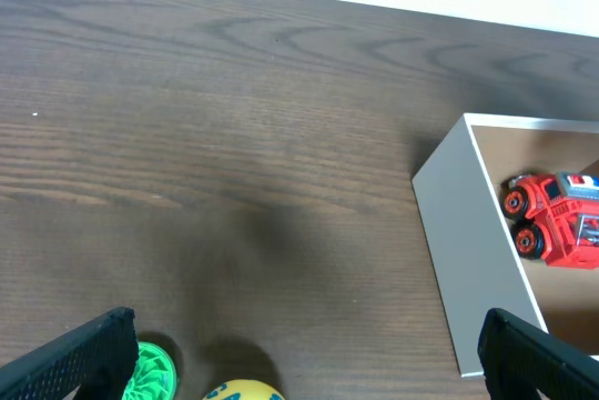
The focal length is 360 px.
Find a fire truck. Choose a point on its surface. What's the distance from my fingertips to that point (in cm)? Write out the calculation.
Where the fingertips would meet: at (300, 328), depth: about 9.5 cm
Fire truck: at (552, 203), depth: about 32.2 cm
Forward = object depth - fingertip depth = 32.2 - 9.5 = 22.7 cm
Right of the fingertips: about 22.5 cm
Down from the fingertips: about -3.1 cm
Straight-line distance = sqrt(forward^2 + right^2 + down^2) = sqrt(22.7^2 + 22.5^2 + (-3.1)^2) = 32.1 cm
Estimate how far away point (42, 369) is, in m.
0.064
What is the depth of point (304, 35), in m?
0.461
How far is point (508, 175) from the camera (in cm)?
36.5
